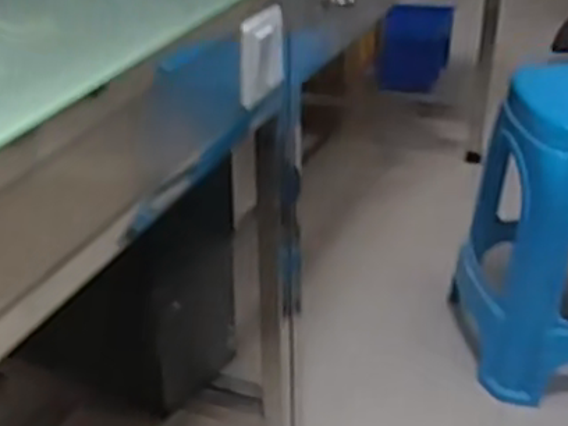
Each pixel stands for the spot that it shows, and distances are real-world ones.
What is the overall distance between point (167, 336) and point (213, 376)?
15.2cm

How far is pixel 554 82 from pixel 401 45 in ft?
4.24

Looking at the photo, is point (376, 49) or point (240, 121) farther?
point (376, 49)

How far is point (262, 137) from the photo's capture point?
1.00 metres

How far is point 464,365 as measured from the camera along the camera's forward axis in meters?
1.78

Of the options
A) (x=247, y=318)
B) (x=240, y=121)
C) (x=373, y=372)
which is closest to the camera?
(x=240, y=121)

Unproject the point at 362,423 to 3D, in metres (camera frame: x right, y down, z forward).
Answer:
(0.173, 0.471, 1.939)

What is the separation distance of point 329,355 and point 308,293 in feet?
0.58

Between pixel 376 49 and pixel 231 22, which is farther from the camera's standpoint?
pixel 376 49

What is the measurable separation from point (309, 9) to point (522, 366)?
0.70m

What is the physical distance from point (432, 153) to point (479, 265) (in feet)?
2.11

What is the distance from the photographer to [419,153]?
2.21 metres

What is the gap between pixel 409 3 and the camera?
2.77 meters

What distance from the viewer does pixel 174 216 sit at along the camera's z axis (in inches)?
42.08

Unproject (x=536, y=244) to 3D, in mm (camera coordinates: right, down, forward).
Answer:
(370, 49, 1350)

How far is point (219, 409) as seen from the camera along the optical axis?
1238 millimetres

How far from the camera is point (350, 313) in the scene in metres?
2.07

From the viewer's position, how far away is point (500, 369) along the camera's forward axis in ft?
4.70

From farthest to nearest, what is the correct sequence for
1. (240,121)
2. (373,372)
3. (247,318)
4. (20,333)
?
(373,372) → (247,318) → (240,121) → (20,333)

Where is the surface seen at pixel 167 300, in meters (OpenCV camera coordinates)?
(-0.153, 0.114, 1.123)

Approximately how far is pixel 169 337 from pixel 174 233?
16.0cm

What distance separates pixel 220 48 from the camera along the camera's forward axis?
815mm
